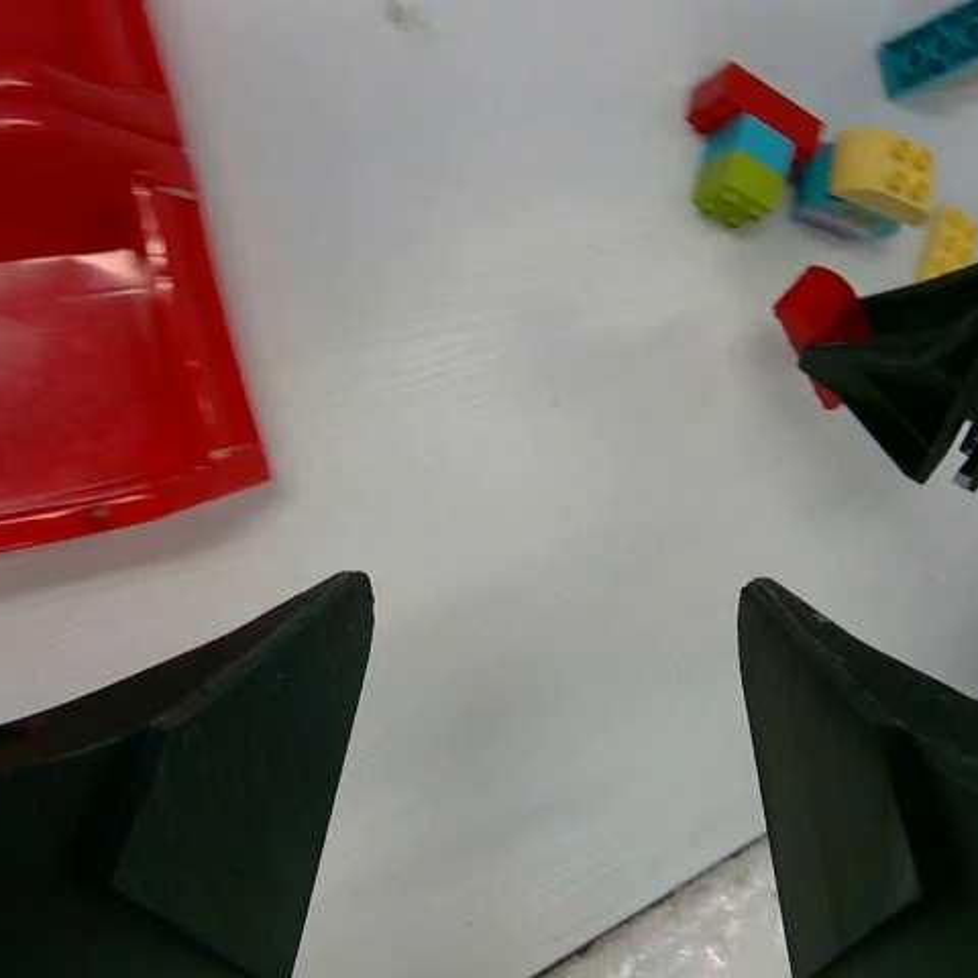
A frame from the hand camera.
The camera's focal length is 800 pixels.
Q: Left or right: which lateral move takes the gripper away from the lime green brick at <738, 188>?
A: Left.
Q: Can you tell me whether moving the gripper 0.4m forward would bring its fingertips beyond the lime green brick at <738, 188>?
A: Yes.
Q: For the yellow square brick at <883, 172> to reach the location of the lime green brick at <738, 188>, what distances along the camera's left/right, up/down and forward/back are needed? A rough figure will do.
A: Left by 0.07m, down by 0.01m and back by 0.01m.
